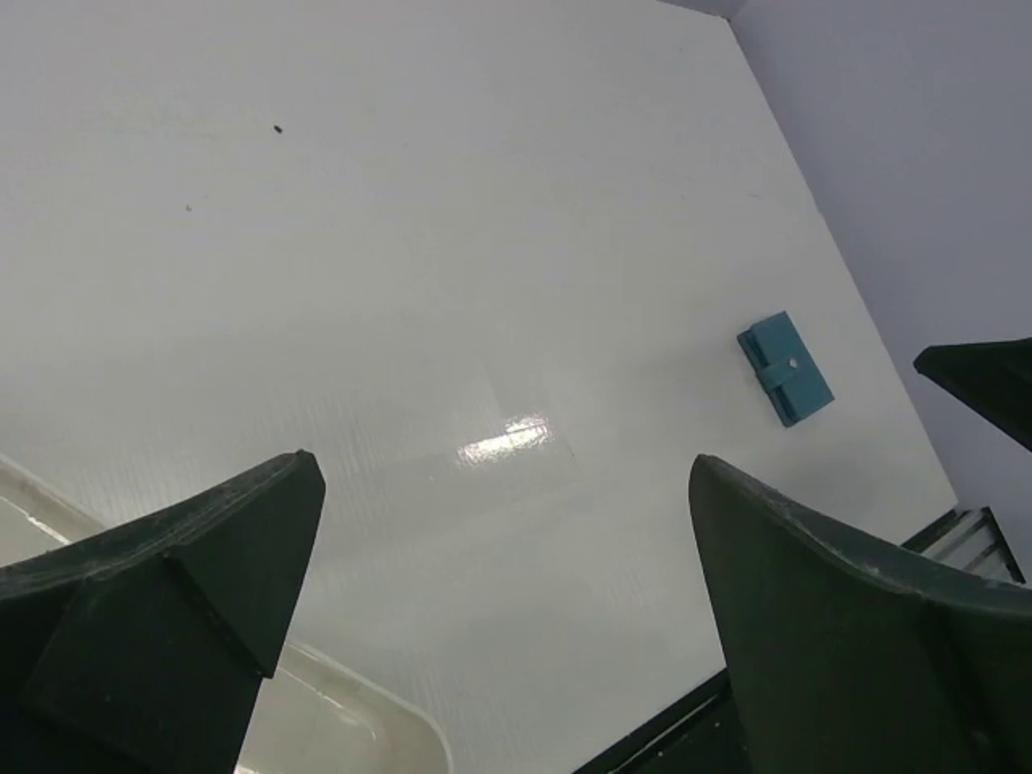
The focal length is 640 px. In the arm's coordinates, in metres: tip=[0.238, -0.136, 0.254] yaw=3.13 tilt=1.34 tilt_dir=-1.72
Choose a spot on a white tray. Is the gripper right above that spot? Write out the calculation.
White tray: at (324, 721)
Spot straight below the gripper: (287, 571)
Error right in the picture ≈ 0.029 m
Error up in the picture ≈ -0.075 m
Picture right, in the arm's axes = (cos(yaw), sin(yaw)) = (cos(3.13), sin(3.13)) = (-1.000, 0.012)
Picture up, in the arm's axes = (-sin(yaw), cos(yaw)) = (-0.012, -1.000)
Move = error right × picture right + error up × picture up = 0.029 × (-1.000, 0.012) + (-0.075) × (-0.012, -1.000) = (-0.028, 0.075) m
Goal = tip + move = (0.238, -0.136) + (-0.028, 0.075) = (0.210, -0.061) m
Distance to move = √((-0.028)² + 0.075²) = 0.080 m
Lined up (within 0.02 m)? 0.080 ≥ 0.02, so no
